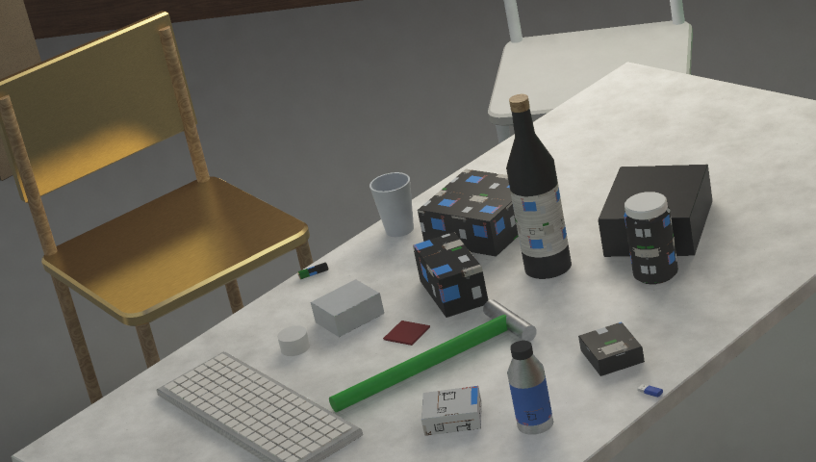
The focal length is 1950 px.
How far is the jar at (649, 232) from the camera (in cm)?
304.3
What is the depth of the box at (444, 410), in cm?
271.7
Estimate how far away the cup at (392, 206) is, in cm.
334.3
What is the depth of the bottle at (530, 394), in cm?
283.3
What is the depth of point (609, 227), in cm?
309.0
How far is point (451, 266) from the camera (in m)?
3.04
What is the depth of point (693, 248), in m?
3.06
